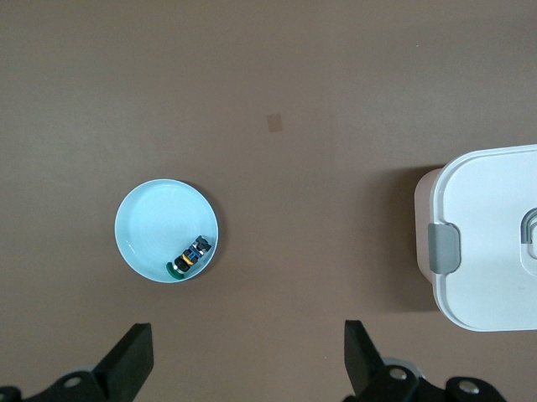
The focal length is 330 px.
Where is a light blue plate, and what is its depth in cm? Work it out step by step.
Location: (163, 215)
Edge pixels: (166, 179), (166, 282)
Apparent size = 282 - 179 = 103 px
Actual size: about 18.3 cm
Depth = focal length * actual size / apparent size = 330 * 18.3 / 103 = 58.6 cm
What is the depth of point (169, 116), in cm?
56.3
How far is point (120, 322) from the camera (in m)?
0.608
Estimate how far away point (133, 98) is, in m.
0.563
